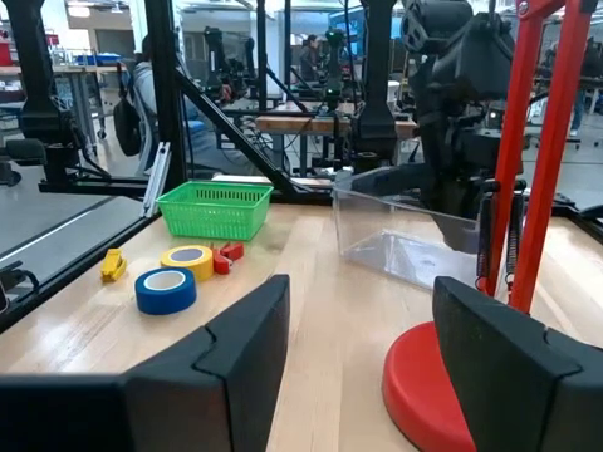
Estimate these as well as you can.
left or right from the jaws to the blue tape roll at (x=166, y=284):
Left
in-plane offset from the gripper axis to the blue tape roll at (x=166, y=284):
184 mm to the left, 158 mm down
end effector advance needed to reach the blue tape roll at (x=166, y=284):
290 mm
